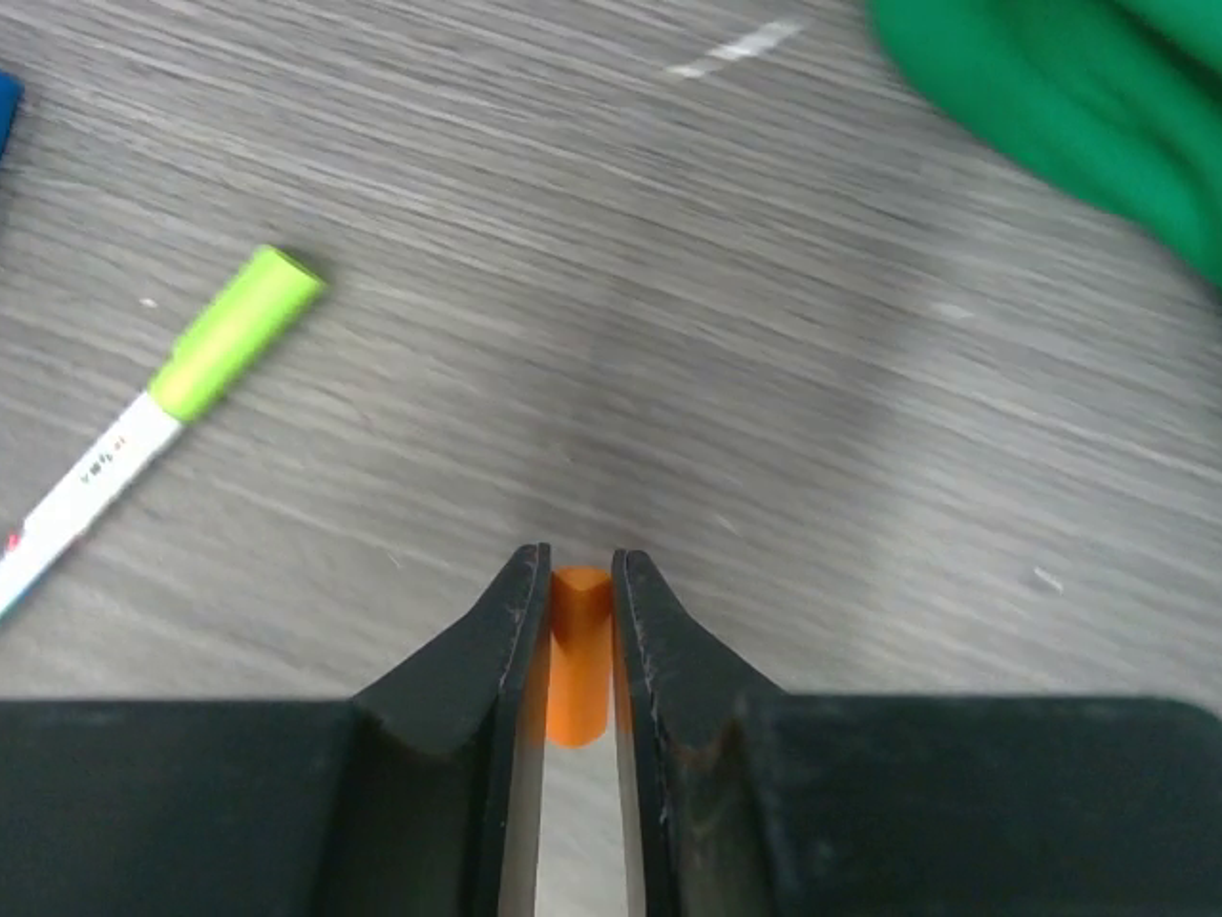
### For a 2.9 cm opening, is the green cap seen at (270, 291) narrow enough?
yes

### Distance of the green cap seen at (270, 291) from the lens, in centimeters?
15.6 cm

